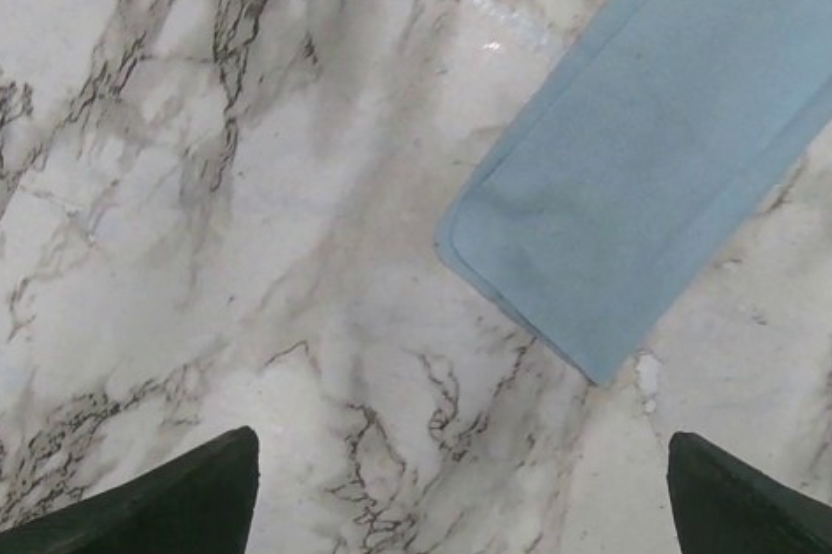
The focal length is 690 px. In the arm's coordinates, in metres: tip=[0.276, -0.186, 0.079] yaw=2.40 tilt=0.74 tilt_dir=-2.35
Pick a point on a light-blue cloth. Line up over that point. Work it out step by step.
Light-blue cloth: at (736, 37)
Where the gripper would land: (465, 395)
Offset right in the picture ≈ 0.078 m
Offset up in the picture ≈ 0.104 m
Picture right, in the arm's axes = (cos(yaw), sin(yaw)) = (cos(2.40), sin(2.40)) = (-0.737, 0.675)
Picture up, in the arm's axes = (-sin(yaw), cos(yaw)) = (-0.675, -0.737)
Move = offset right × picture right + offset up × picture up = 0.078 × (-0.737, 0.675) + 0.104 × (-0.675, -0.737) = (-0.128, -0.024) m
Goal = tip + move = (0.276, -0.186) + (-0.128, -0.024) = (0.148, -0.210) m
Distance to move = √((-0.128)² + (-0.024)²) = 0.130 m
Lined up to begin with (within 0.02 m)? 0.130 ≥ 0.02, so no
